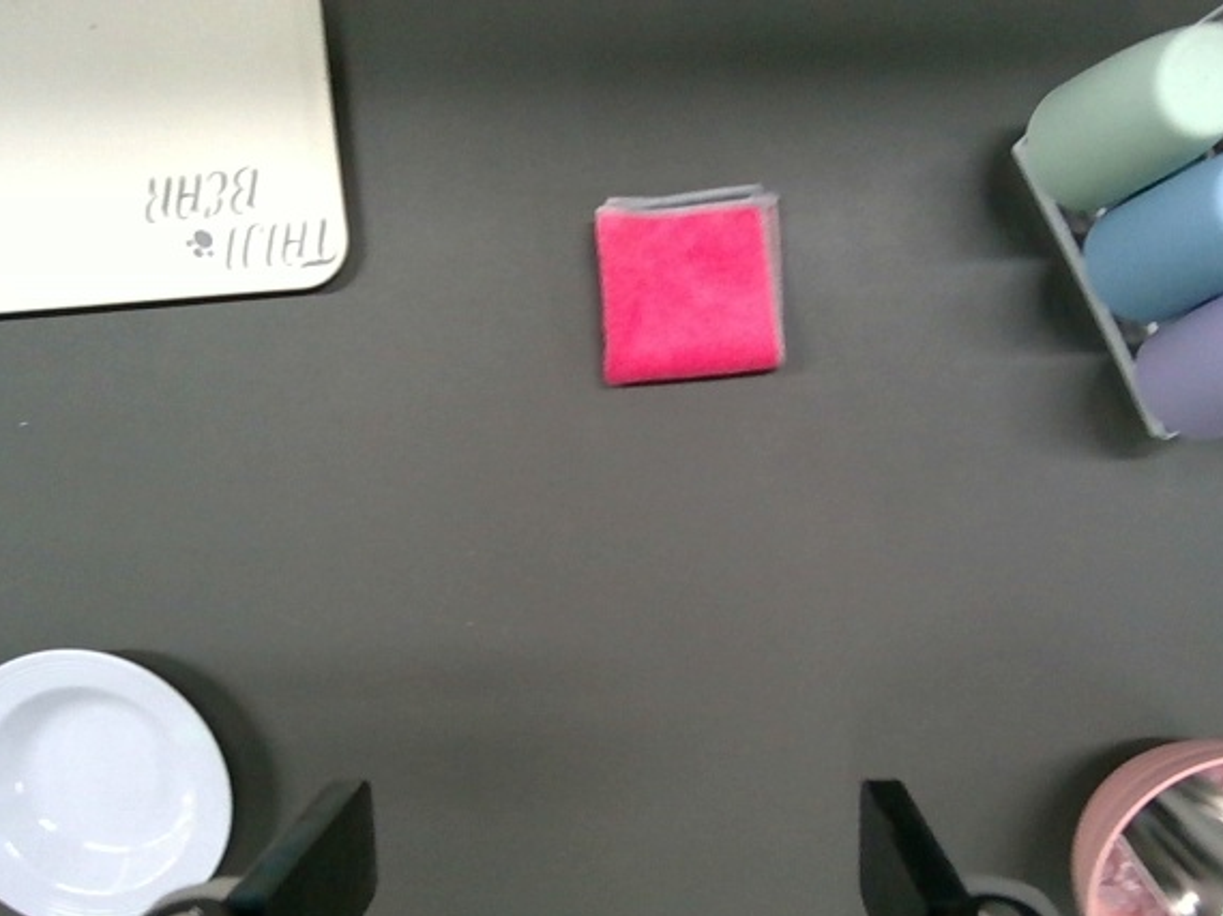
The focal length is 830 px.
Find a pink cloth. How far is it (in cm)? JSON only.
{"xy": [691, 290], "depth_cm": 54.8}
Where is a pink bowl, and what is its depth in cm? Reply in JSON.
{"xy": [1166, 805], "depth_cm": 57.3}
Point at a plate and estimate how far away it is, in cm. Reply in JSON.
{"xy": [82, 784], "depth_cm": 63.3}
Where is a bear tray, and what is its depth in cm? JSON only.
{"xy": [146, 151], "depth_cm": 56.9}
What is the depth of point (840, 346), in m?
0.570
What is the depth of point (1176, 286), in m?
0.446
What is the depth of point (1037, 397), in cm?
56.9
